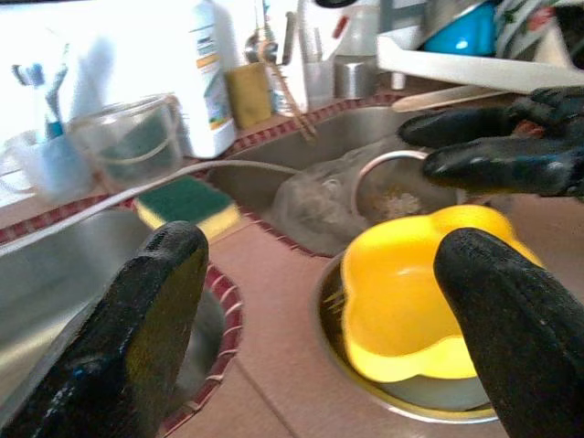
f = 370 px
The photo places pixel (132,215) at a depth of 43.4 cm.
Pixel (234,328) and pixel (523,215) are 28.0 cm apart.
In this photo, of pixel (421,60) and pixel (523,215), the one closer to the camera is pixel (523,215).
